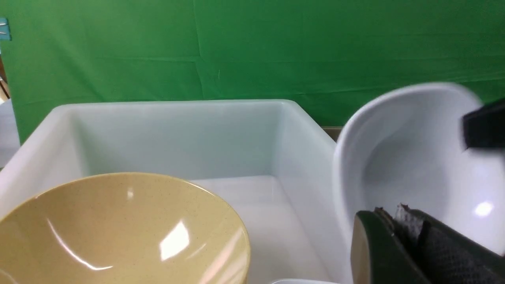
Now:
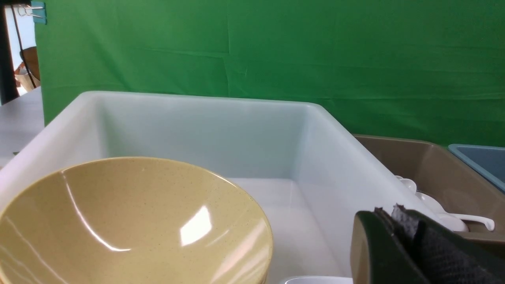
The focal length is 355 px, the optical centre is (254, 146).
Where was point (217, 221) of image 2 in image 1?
[197, 230]
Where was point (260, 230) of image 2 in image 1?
[238, 237]
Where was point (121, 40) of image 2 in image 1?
[90, 51]
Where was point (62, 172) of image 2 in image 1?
[37, 198]
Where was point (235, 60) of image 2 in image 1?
[207, 63]
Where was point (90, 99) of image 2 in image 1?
[63, 113]
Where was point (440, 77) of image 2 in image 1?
[408, 65]
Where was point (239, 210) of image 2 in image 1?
[218, 218]
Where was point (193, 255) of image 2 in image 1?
[176, 265]
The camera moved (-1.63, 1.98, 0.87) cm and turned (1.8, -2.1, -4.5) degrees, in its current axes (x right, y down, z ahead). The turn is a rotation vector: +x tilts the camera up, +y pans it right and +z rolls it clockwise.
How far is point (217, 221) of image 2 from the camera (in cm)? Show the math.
Same point in image 1: (197, 230)
Lens distortion: small
Corrected for the turn = (197, 230) rotated by (-1.8, 2.1, 4.5) degrees = (203, 237)
Shift in y = 237 - 221 = 16 px
Pixels from centre = 237 - 146 = 91 px
Depth = (focal length * move down - pixels from centre * move ahead) / shift = (355 * 1.98 - 91 * 0.87) / 16 = (702.9 - 79.17) / 16 = 623.73 / 16 = 39.0 cm
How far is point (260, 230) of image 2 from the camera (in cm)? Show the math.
Same point in image 1: (238, 237)
Lens distortion: small
Corrected for the turn = (238, 237) rotated by (-1.8, 2.1, 4.5) degrees = (243, 248)
Shift in y = 248 - 230 = 18 px
Pixels from centre = 248 - 146 = 102 px
Depth = (focal length * move down - pixels from centre * move ahead) / shift = (355 * 1.98 - 102 * 0.87) / 18 = (702.9 - 88.74) / 18 = 614.16 / 18 = 34.1 cm
